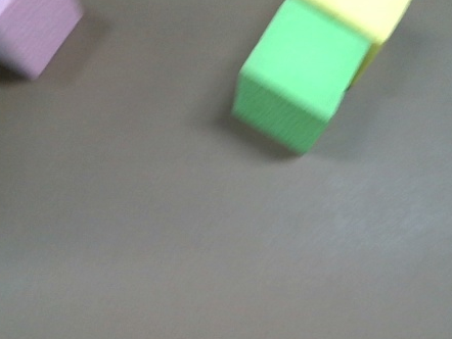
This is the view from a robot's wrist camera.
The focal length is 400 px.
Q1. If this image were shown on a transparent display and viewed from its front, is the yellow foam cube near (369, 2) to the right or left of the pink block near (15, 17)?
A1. right

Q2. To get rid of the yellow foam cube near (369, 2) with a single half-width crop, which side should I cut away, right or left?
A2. right

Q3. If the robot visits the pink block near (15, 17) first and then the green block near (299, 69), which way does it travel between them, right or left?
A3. right

